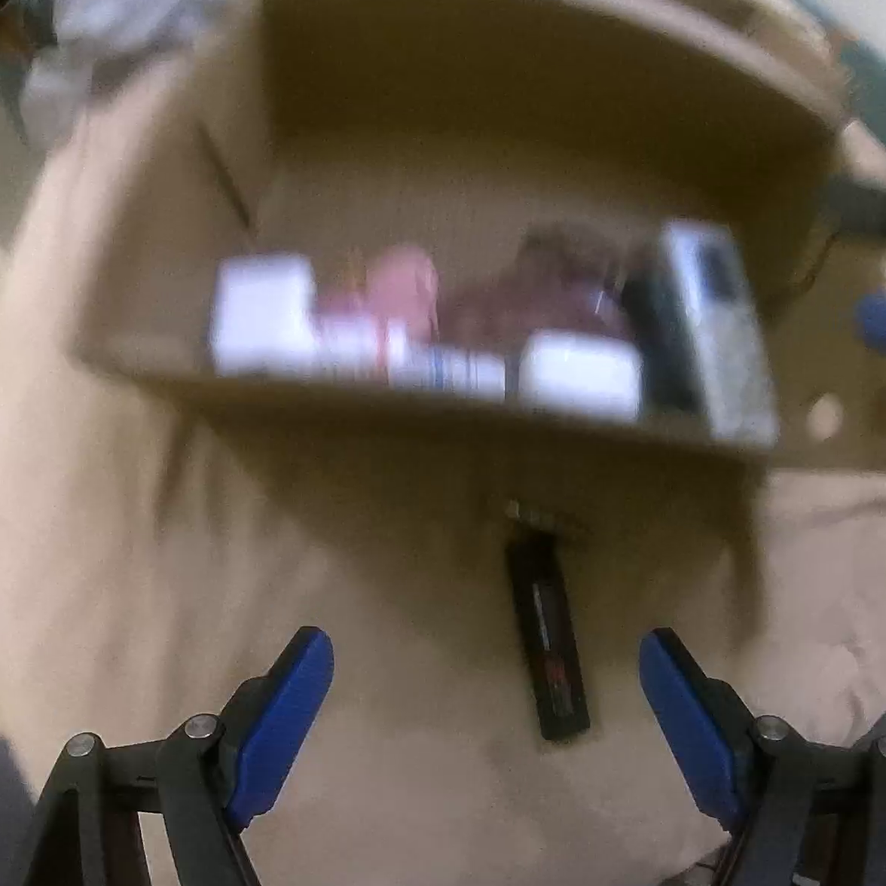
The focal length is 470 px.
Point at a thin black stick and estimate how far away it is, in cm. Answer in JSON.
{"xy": [548, 641], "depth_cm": 16.8}
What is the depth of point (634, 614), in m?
0.185
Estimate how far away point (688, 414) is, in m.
0.195
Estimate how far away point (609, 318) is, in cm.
19.8
